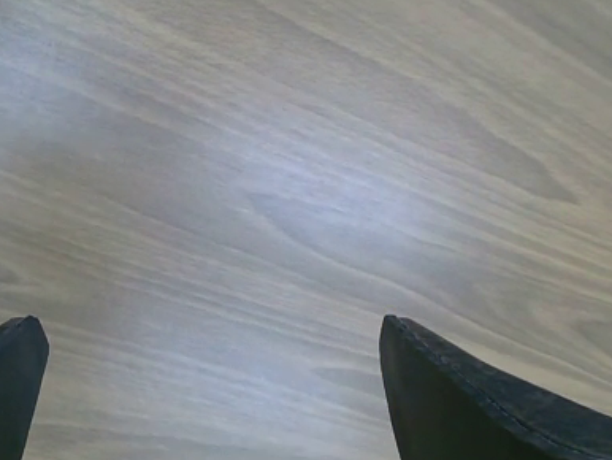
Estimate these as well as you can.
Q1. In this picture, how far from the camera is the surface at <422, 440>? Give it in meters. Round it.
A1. 0.12 m

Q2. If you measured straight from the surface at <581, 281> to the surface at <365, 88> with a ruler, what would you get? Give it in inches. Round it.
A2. 7 in

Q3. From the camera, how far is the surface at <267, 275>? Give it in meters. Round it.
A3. 0.29 m

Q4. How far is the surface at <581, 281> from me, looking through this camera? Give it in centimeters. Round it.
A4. 37 cm

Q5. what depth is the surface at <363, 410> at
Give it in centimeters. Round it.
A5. 32 cm

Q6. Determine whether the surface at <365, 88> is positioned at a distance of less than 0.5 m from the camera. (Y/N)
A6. Y

